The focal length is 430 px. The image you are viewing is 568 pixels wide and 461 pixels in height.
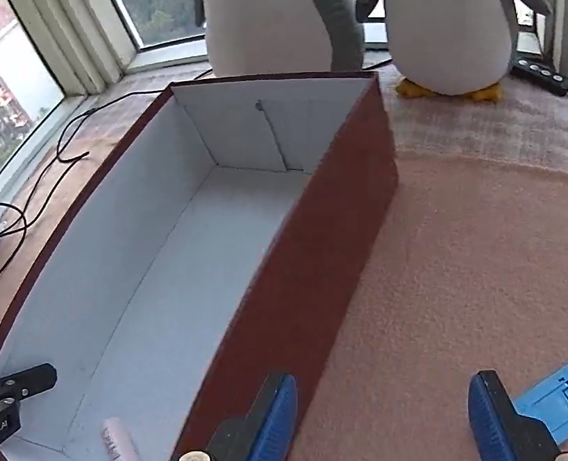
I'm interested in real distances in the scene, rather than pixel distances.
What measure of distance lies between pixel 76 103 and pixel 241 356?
2.312 feet

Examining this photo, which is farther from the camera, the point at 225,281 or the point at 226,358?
the point at 225,281

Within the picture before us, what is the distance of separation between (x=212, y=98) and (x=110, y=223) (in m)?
0.13

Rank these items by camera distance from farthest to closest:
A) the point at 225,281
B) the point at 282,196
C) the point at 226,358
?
the point at 282,196
the point at 225,281
the point at 226,358

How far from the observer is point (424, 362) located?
9.39 inches

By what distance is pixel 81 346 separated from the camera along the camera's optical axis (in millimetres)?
311

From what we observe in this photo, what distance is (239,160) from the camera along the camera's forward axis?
1.314ft

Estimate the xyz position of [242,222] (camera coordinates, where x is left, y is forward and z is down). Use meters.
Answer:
(0.035, 0.365, -0.007)

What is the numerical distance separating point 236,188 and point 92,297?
0.16 m

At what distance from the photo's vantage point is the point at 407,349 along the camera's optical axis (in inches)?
9.77

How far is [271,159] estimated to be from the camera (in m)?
0.38

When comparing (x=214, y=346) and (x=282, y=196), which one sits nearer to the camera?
(x=214, y=346)

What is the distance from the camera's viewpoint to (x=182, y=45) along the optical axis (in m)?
0.67

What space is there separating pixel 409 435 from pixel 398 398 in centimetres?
2.3

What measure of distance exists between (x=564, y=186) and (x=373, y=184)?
6.05 inches

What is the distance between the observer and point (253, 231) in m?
0.35

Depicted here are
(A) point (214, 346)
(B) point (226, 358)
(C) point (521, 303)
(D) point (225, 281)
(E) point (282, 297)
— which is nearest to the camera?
(B) point (226, 358)

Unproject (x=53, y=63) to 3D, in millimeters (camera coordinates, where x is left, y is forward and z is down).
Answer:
(436, 662, -306)

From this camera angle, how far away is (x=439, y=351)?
23.9cm

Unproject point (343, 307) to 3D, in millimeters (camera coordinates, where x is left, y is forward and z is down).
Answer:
(-38, 274, 50)

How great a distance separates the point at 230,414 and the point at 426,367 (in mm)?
125

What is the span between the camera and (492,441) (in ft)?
0.26

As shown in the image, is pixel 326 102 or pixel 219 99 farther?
pixel 219 99
